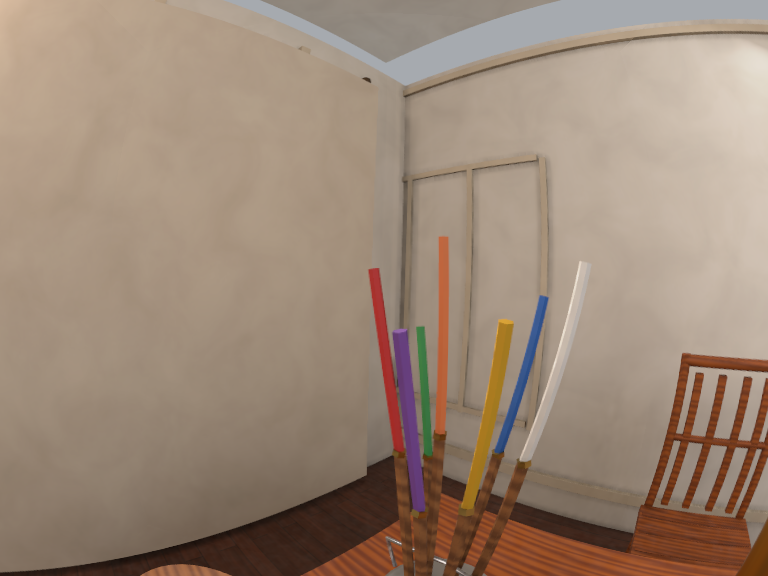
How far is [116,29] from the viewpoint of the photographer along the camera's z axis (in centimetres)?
82.1

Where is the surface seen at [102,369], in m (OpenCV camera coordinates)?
(-1.018, 0.295, 0.954)

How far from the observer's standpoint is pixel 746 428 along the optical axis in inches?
34.29

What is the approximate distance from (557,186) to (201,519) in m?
2.36

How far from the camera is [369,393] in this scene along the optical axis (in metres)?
2.15

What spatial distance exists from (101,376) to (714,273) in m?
2.51

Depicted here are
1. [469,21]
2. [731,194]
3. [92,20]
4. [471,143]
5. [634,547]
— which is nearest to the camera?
[634,547]

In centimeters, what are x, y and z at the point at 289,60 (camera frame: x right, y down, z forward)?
(-46.9, -113.0, 144.1)

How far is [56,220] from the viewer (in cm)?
80.9

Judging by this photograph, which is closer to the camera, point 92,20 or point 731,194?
point 92,20

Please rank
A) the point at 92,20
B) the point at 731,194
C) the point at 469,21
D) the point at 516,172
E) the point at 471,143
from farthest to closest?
the point at 469,21 > the point at 471,143 > the point at 516,172 > the point at 731,194 > the point at 92,20

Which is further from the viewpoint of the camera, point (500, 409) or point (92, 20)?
point (500, 409)

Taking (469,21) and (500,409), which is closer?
(500,409)

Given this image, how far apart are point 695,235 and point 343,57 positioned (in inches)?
84.98

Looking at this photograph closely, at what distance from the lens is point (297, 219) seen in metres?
1.57

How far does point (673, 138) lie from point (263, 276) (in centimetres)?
201.5

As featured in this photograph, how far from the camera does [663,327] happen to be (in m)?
1.23

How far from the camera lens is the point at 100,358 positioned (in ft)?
3.12

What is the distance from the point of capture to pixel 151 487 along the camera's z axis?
3.454 ft

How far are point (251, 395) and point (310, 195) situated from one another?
0.97 meters

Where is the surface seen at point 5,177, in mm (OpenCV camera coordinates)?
(-1280, -374, 633)

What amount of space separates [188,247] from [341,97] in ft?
3.73

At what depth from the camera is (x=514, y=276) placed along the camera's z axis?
5.797 feet
